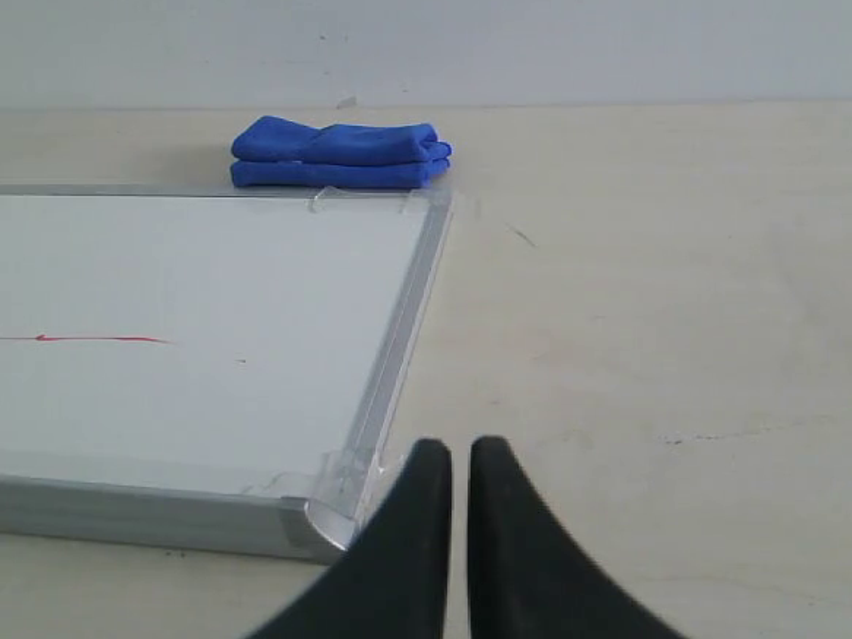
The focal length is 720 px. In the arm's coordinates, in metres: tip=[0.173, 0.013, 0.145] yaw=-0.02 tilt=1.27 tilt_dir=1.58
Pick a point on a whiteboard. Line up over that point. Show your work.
Whiteboard: at (196, 341)
Going straight down, the gripper lands: below the image
Error right in the image ~ -0.169 m
Error up in the image ~ 0.242 m
Image right, in the arm's axes = (cos(yaw), sin(yaw)) = (cos(-0.02), sin(-0.02)) = (1.000, -0.020)
Image up, in the arm's axes = (-sin(yaw), cos(yaw)) = (0.020, 1.000)
Move = error right * image right + error up * image up = -0.169 * (1.000, -0.020) + 0.242 * (0.020, 1.000) = (-0.164, 0.245) m
New position = tip + move = (0.173, 0.013) + (-0.164, 0.245) = (0.009, 0.258) m
Length of the move = sqrt((-0.164)**2 + 0.245**2) = 0.295 m
Lined up before the move (within 0.02 m)? 0.295 >= 0.02, so no
